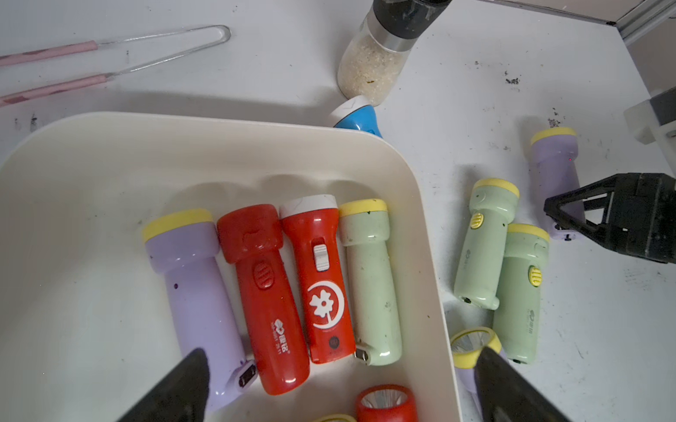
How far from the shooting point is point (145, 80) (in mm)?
259

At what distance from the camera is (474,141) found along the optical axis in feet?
1.180

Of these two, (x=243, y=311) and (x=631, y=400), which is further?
(x=631, y=400)

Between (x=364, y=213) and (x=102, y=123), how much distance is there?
0.593 ft

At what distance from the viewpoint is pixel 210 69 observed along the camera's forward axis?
280 millimetres

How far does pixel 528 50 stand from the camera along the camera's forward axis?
1.463 ft

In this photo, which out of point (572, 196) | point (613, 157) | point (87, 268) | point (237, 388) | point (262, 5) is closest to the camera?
point (237, 388)

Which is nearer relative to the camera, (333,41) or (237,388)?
(237,388)

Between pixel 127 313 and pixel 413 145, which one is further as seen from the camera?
pixel 413 145

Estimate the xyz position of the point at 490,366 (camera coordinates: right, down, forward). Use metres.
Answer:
(0.045, 0.043, 0.088)

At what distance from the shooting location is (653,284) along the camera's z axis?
15.27 inches

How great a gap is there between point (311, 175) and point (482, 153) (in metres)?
0.226

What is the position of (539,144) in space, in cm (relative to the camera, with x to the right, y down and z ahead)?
(23.9, -7.5, 34.0)

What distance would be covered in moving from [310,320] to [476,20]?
1.534ft

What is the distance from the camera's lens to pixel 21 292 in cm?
16.6

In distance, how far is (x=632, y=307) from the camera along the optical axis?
0.366 m

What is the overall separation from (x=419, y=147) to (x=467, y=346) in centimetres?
19.3

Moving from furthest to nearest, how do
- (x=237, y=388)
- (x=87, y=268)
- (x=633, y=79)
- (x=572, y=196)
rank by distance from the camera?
(x=633, y=79) > (x=572, y=196) > (x=87, y=268) > (x=237, y=388)

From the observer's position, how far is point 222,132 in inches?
7.88

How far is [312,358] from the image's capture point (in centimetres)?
21.6

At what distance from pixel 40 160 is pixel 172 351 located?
139 millimetres

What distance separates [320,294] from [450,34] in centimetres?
38.7

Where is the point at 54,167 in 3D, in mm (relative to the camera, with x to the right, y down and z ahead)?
(-168, -25, 173)
